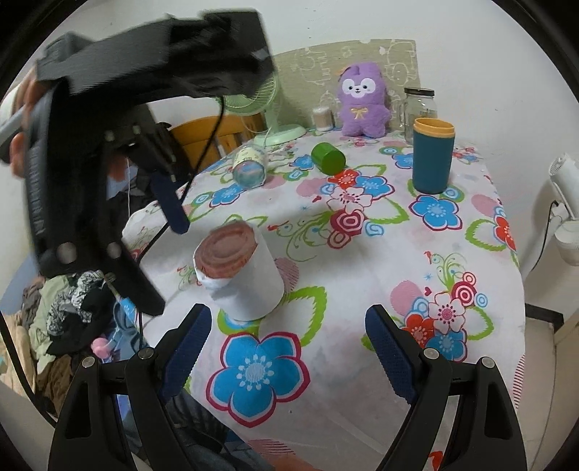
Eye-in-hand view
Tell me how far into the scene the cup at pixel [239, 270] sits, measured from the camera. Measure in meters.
roughly 0.160 m
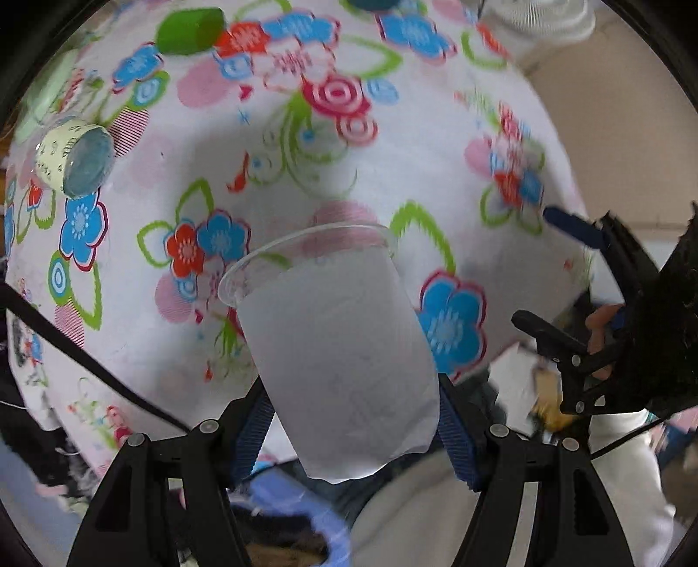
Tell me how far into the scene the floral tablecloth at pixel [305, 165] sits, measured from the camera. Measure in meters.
roughly 0.167 m
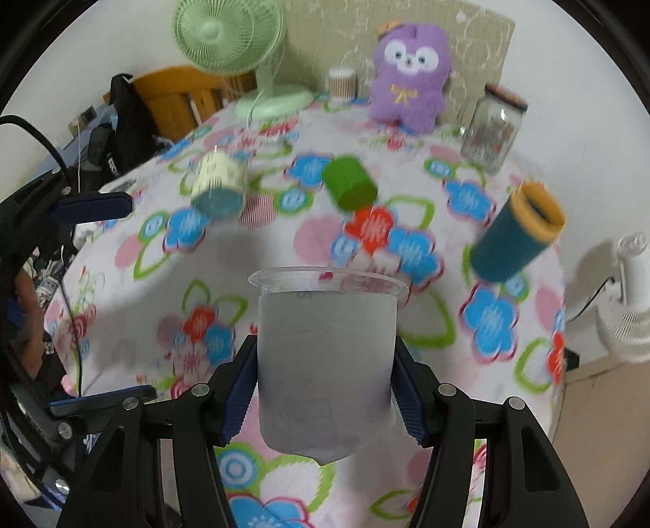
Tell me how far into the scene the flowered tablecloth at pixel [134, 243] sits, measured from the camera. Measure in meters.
roughly 0.272 m
